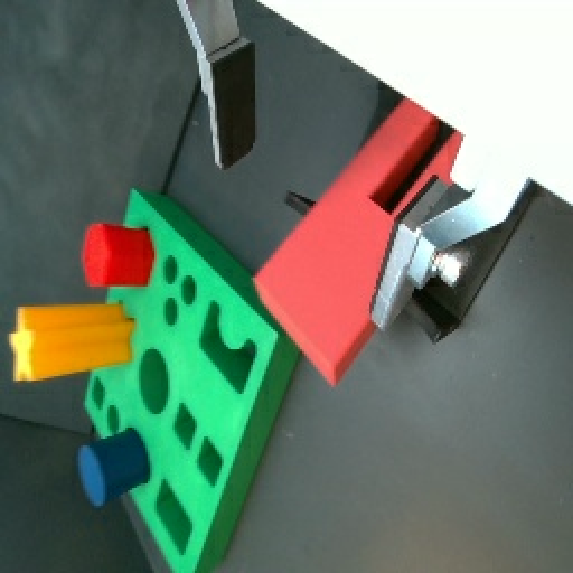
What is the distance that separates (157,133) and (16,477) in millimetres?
390

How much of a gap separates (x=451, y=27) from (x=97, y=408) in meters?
0.48

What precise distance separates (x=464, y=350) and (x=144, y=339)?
1.009 ft

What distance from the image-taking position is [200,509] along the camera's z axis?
1.085 feet

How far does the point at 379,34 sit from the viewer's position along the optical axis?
74mm

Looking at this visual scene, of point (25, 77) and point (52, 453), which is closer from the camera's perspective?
point (25, 77)

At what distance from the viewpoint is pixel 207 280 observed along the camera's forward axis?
32.4cm

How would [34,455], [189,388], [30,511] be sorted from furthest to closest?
[34,455] > [30,511] > [189,388]

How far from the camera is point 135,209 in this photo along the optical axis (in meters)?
0.39

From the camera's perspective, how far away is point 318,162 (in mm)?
313

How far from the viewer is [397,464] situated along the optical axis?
275mm

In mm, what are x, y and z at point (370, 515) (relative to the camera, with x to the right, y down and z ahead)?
(75, 141, 288)

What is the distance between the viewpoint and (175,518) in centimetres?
37.4

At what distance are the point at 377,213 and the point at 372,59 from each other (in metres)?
0.14

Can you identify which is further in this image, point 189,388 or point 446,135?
point 189,388

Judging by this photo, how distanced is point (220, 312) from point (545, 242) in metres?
0.26

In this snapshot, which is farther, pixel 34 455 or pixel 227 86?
pixel 34 455

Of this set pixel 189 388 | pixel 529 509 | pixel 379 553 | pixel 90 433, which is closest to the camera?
pixel 529 509

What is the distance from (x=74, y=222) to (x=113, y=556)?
322 mm

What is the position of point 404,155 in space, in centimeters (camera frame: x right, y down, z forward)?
(7.9, -6.4, 22.4)

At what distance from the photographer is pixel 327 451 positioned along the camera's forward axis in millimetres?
310

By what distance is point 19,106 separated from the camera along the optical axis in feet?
1.24

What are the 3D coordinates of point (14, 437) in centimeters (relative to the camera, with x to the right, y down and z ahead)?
(-37.5, 15.8, 49.1)
